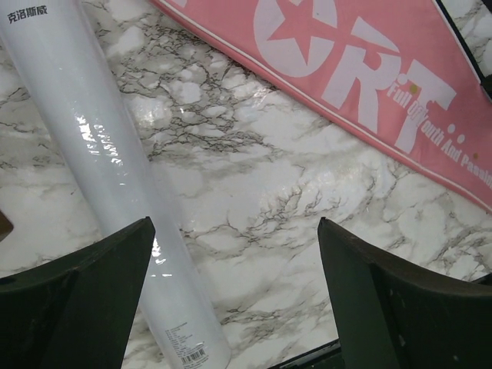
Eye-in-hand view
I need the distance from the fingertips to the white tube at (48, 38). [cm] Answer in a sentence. The white tube lies roughly 21.4 cm from the fingertips.
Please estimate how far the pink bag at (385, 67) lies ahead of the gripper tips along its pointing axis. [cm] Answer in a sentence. For the fingertips to be even with the pink bag, the arm must advance 25.6 cm.
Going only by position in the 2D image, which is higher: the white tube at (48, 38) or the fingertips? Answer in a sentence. In the 2D image, the white tube at (48, 38) appears higher than the fingertips.
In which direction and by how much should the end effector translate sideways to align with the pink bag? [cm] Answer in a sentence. Seen from the wrist camera, the pink bag is offset from the fingertips by 17.0 cm to the right.
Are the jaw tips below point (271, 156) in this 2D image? Yes.
